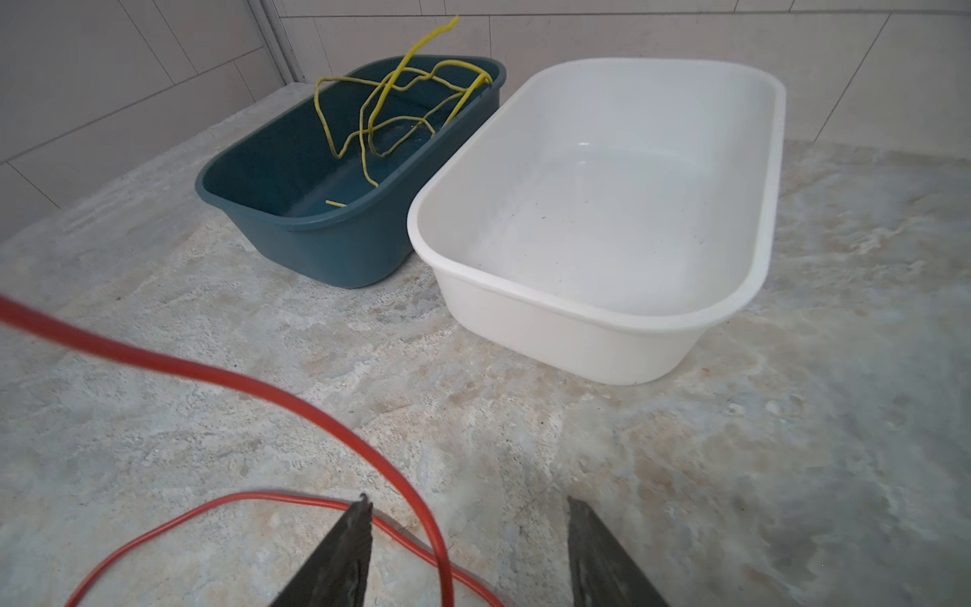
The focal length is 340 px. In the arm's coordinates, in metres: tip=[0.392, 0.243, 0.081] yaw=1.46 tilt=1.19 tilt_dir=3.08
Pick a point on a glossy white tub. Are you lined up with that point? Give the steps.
Glossy white tub: pixel (577, 336)
Going straight down, the gripper lands at: (485, 564)
Error right in the picture ≈ 0.048 m
Error up in the picture ≈ 0.069 m
Picture right, in the arm's axes = (cos(yaw), sin(yaw)) = (cos(1.46), sin(1.46)) = (0.111, 0.994)
Picture up, in the arm's axes = (-sin(yaw), cos(yaw)) = (-0.994, 0.111)
Move = error right × picture right + error up × picture up = 0.048 × (0.111, 0.994) + 0.069 × (-0.994, 0.111) = (-0.063, 0.055) m
Target = tip + move = (0.392, 0.243) + (-0.063, 0.055) = (0.329, 0.298) m
Distance to move = √((-0.063)² + 0.055²) = 0.084 m
Lined up (within 0.02 m)? 0.084 ≥ 0.02, so no
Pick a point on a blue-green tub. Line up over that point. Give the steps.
Blue-green tub: pixel (314, 253)
Going straight down, the gripper lands at: (485, 564)
Error right in the picture ≈ -0.095 m
Error up in the picture ≈ 0.149 m
Picture right, in the arm's axes = (cos(yaw), sin(yaw)) = (cos(1.46), sin(1.46)) = (0.111, 0.994)
Picture up, in the arm's axes = (-sin(yaw), cos(yaw)) = (-0.994, 0.111)
Move = error right × picture right + error up × picture up = -0.095 × (0.111, 0.994) + 0.149 × (-0.994, 0.111) = (-0.159, -0.078) m
Target = tip + move = (0.392, 0.243) + (-0.159, -0.078) = (0.233, 0.165) m
Distance to move = √((-0.159)² + (-0.078)²) = 0.177 m
Lined up before the move (within 0.02 m)? 0.177 ≥ 0.02, so no
